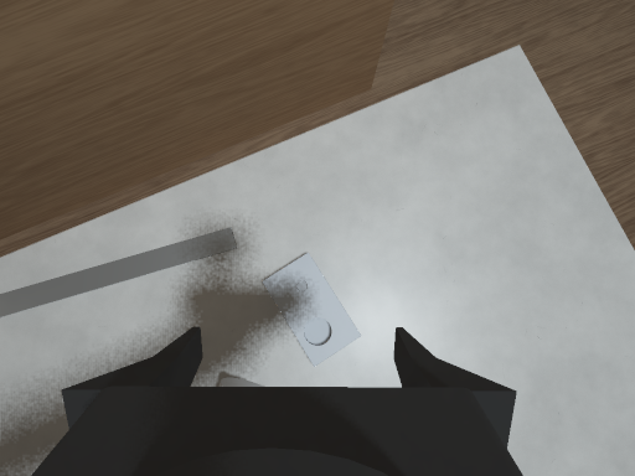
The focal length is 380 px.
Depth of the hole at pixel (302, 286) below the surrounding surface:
0.4 cm
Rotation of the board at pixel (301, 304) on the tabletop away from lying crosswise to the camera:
58°
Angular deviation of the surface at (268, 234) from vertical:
90°
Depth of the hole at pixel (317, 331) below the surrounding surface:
1.2 cm
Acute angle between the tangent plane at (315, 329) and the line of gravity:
90°
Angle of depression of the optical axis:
82°
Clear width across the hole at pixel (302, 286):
1.3 cm
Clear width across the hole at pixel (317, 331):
3.2 cm
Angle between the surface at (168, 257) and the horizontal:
0°
